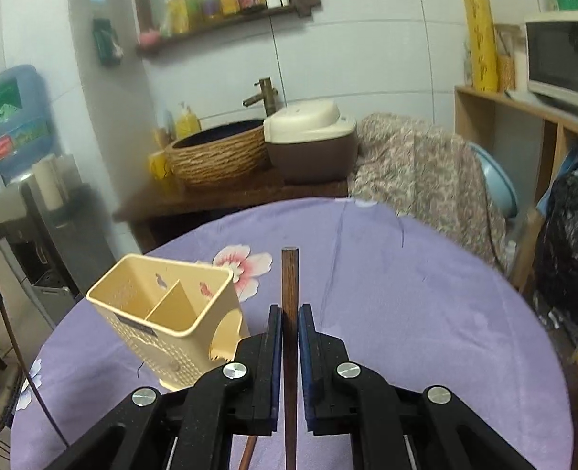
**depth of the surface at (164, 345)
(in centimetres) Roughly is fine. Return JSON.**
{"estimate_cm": 20}

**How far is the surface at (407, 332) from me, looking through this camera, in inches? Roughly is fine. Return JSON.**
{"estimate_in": 12}

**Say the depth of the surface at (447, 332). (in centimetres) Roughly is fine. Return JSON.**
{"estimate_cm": 29}

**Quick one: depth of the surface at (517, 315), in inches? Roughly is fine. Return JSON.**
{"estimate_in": 11}

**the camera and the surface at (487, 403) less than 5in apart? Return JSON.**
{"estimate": false}

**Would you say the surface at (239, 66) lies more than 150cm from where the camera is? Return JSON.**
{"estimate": false}

